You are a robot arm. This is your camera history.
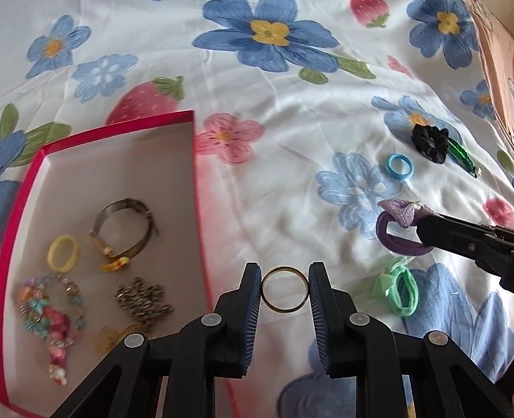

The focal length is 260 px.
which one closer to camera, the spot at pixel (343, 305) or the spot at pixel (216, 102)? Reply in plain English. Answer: The spot at pixel (343, 305) is closer to the camera.
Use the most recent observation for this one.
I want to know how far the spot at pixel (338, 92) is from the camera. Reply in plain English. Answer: The camera is 0.352 metres from the spot at pixel (338, 92).
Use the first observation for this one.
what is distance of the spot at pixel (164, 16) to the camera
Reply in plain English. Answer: Estimated at 0.370 metres.
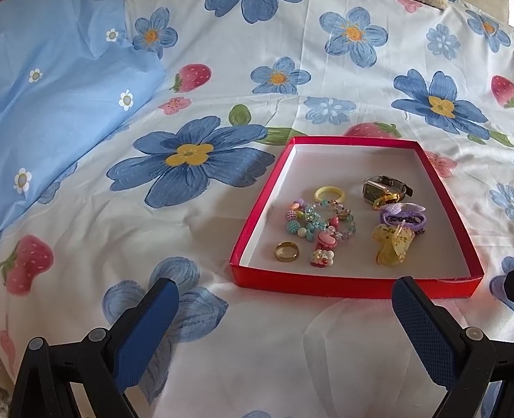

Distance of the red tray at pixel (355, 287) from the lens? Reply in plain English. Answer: About 0.181 metres from the camera.
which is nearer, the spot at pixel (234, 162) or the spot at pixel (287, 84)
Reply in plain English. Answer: Looks like the spot at pixel (234, 162).
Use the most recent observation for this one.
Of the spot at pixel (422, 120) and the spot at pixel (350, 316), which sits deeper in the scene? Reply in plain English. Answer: The spot at pixel (422, 120) is the farther one.
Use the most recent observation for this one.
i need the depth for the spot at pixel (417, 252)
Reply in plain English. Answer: 0.216 metres or so.
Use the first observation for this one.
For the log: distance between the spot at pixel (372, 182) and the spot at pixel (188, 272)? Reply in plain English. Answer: My estimate is 0.210 metres.
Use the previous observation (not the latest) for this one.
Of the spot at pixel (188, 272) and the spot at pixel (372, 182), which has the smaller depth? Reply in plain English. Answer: The spot at pixel (188, 272) sits closer.
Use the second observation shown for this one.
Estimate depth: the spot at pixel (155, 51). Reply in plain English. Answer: Roughly 0.636 metres.
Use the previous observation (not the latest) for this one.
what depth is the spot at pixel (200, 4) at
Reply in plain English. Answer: About 0.377 metres from the camera.
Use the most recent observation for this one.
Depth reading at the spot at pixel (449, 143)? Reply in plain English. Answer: 0.381 metres or so.
